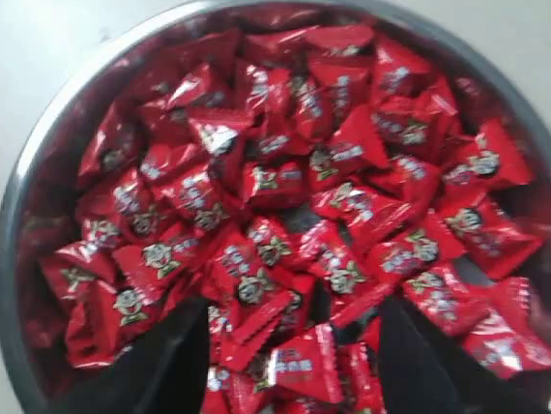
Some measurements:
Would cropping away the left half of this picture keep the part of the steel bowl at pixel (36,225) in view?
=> No.
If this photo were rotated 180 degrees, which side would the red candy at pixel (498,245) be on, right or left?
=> Left.
